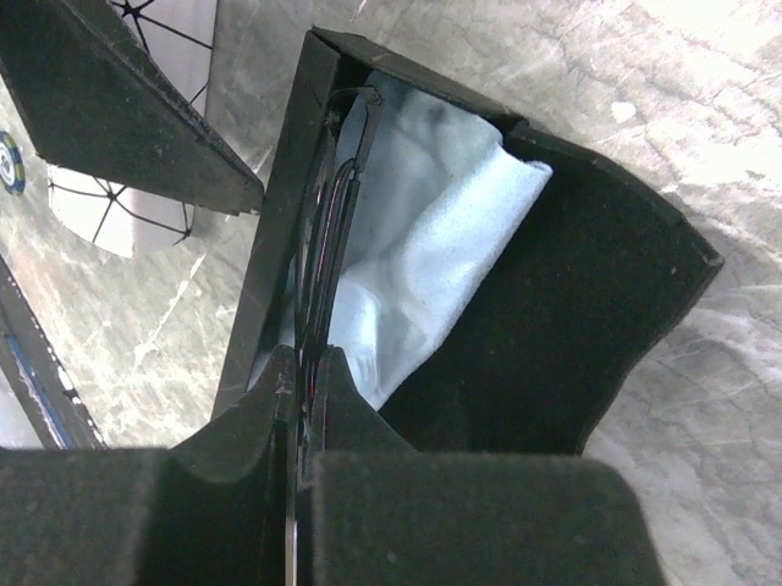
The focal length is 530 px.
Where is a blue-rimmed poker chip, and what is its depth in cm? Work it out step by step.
Location: (4, 145)
Edges: (0, 131), (15, 193)
Apparent size = sqrt((15 - 0)**2 + (193 - 131)**2) = 64 px
True size ~ 3.9 cm
Depth = focal length * true size / apparent size = 530 * 3.9 / 64 = 32.3 cm
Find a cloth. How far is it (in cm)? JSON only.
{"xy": [450, 192], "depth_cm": 12.9}
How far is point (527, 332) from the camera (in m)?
0.137
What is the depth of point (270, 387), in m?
0.108
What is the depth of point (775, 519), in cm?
11.5
